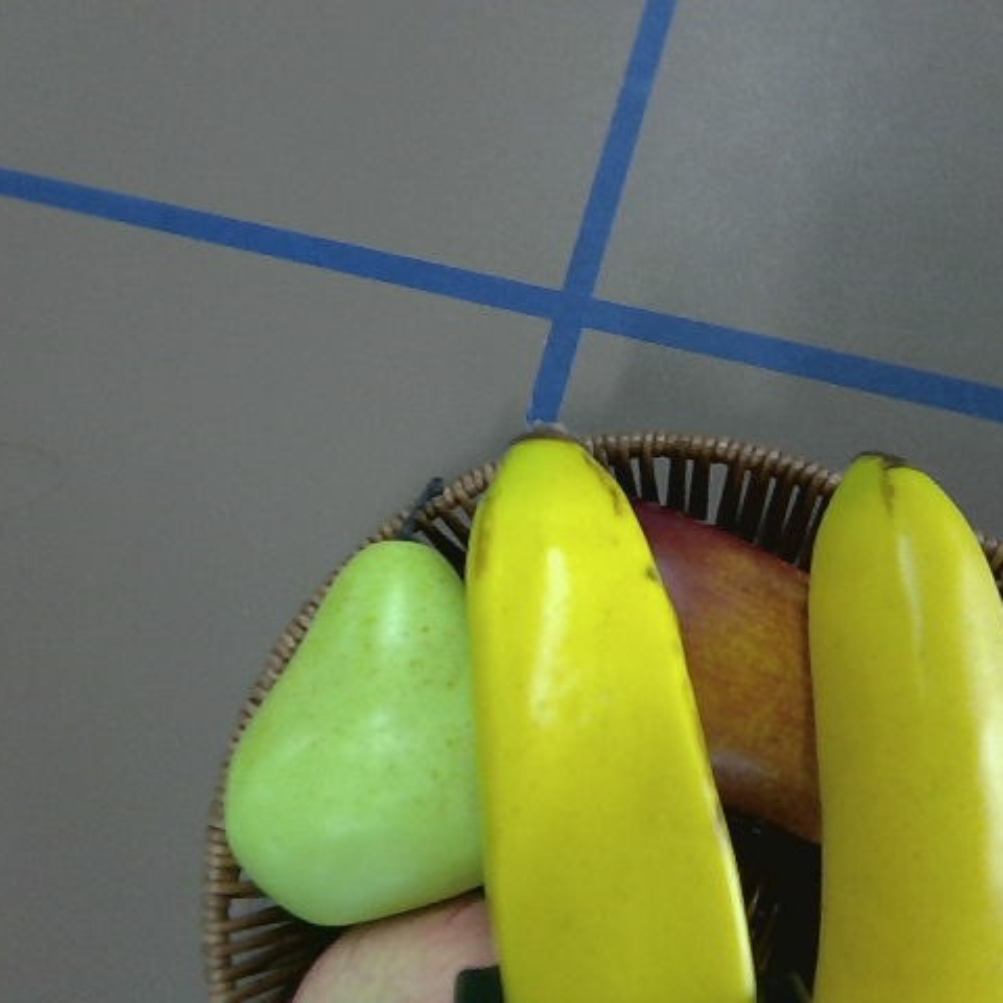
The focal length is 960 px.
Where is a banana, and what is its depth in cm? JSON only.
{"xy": [611, 872], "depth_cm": 13.8}
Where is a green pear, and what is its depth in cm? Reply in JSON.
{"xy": [379, 667], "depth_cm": 22.1}
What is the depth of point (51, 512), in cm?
32.7
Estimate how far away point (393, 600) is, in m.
0.23
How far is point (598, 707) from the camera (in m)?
0.15
